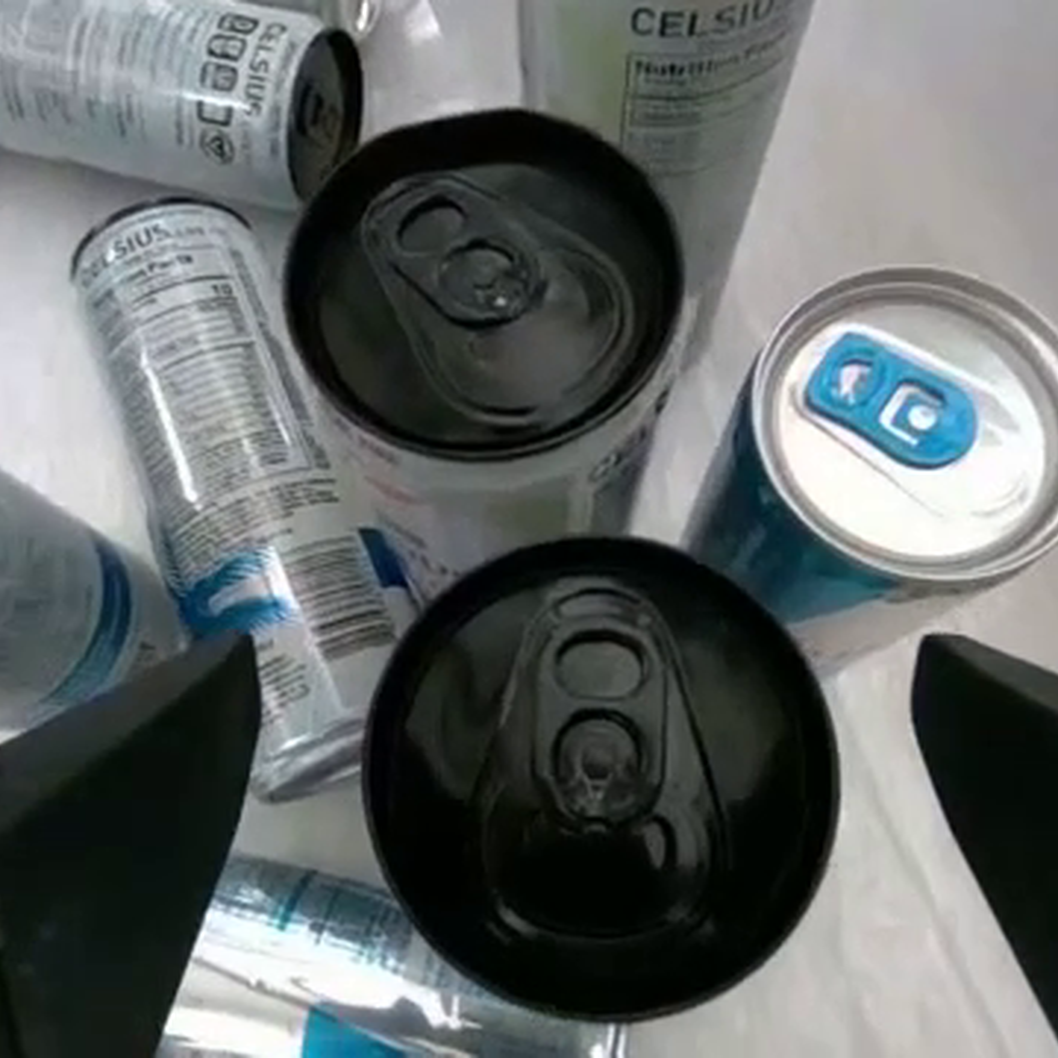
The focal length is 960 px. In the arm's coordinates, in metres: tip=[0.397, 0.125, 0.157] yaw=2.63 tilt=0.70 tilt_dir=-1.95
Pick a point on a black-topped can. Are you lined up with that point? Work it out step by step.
Black-topped can: at (598, 747)
Spot straight below the gripper: (597, 689)
Error right in the picture ~ 0.000 m
Error up in the picture ~ -0.007 m
Picture right, in the arm's axes = (cos(yaw), sin(yaw)) = (cos(2.63), sin(2.63)) = (-0.872, 0.490)
Picture up, in the arm's axes = (-sin(yaw), cos(yaw)) = (-0.490, -0.872)
Move = error right * picture right + error up * picture up = 0.000 * (-0.872, 0.490) + (-0.007) * (-0.490, -0.872) = (0.003, 0.006) m
Goal = tip + move = (0.397, 0.125) + (0.003, 0.006) = (0.400, 0.131) m
Distance to move = sqrt(0.003**2 + 0.006**2) = 0.007 m
Lined up (within 0.02 m)? 0.007 < 0.02, so yes
